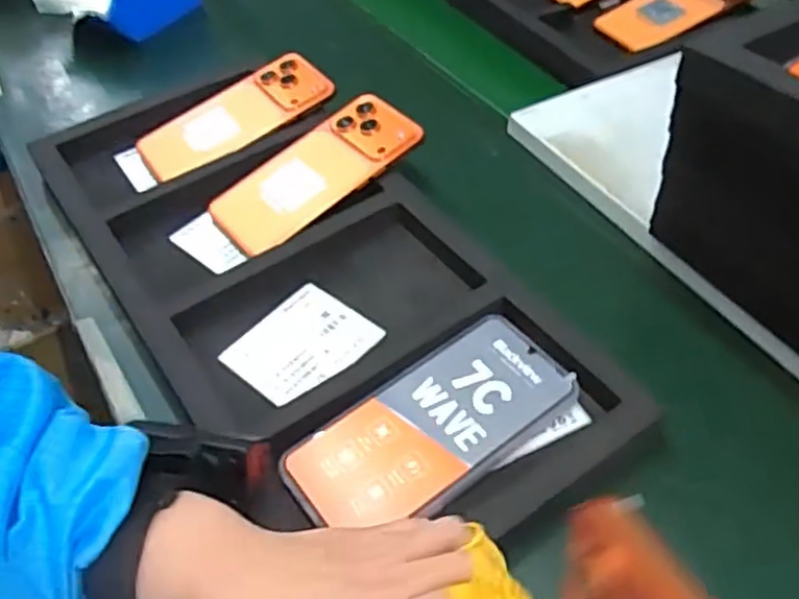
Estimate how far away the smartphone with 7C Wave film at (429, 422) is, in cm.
40.5
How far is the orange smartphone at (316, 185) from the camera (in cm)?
54.4
